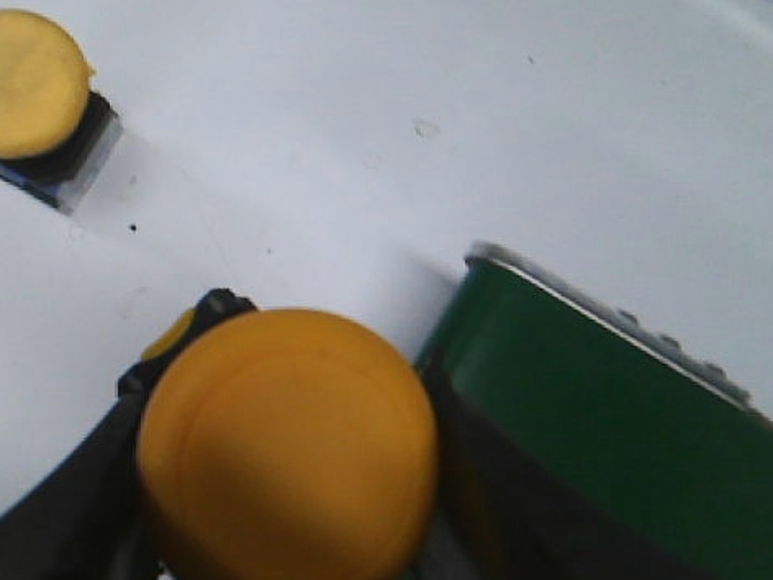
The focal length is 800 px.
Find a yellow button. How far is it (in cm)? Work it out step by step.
Position in the image: (289, 438)
Endpoints: (145, 487), (437, 446)
Size in the image = √((437 − 145)² + (487 − 446)²) = 295 px
Real size ≈ 3.8 cm
Depth = focal length × real size ÷ size in the image = 800 × 3.8 ÷ 295 = 10.3 cm
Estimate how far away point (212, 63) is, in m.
0.281
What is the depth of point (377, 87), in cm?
28.5
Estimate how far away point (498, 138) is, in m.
0.288
